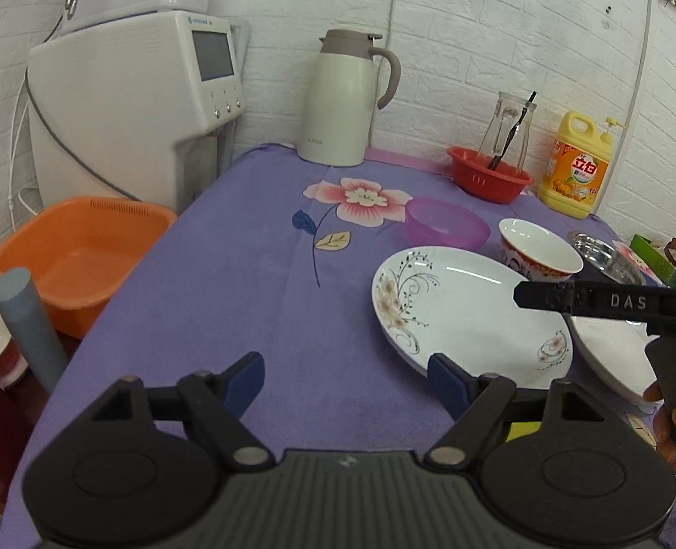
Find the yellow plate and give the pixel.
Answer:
(523,430)

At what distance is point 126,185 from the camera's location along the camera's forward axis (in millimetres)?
512

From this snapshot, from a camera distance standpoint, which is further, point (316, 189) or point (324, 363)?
point (316, 189)

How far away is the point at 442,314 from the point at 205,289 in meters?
0.20

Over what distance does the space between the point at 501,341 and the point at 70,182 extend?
30.26 inches

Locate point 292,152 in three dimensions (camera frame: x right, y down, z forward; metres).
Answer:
(-0.090, -0.236, 0.616)

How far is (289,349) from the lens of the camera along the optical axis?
0.23 meters

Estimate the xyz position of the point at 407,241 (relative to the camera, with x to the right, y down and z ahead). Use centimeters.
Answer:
(8.0, -3.8, 38.2)

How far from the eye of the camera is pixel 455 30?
1.733 feet

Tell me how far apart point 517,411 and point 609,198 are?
97.0cm

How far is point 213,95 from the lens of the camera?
0.48 m

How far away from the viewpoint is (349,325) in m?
0.26

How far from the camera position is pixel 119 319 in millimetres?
220

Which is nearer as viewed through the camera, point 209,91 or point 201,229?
point 201,229

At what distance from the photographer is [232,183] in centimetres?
45.4

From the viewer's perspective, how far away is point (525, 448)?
5.5cm

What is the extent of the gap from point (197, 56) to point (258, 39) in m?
0.21

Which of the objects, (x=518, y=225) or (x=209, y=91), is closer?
(x=518, y=225)
